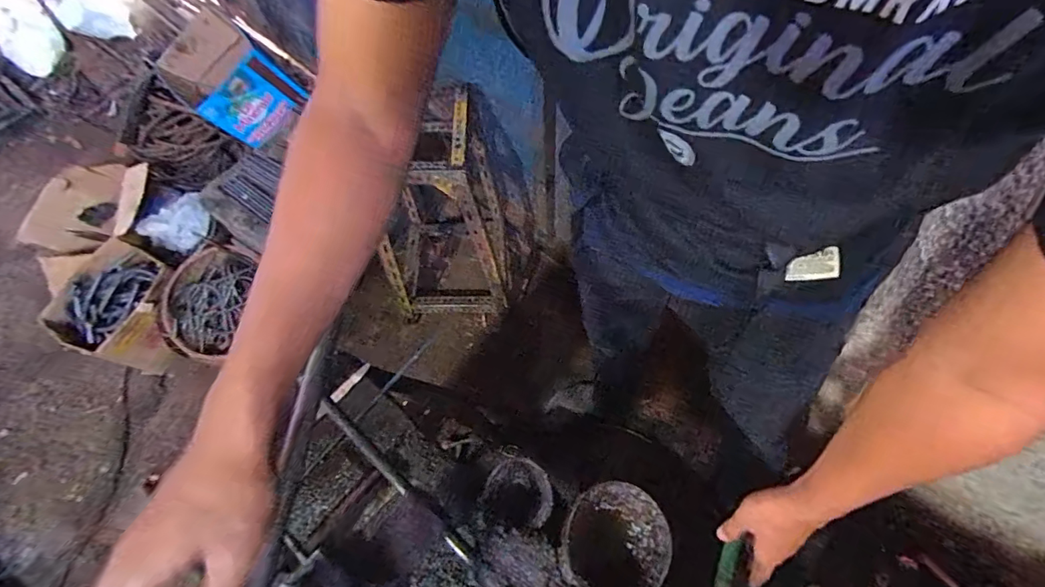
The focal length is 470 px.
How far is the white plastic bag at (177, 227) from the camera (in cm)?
145.4
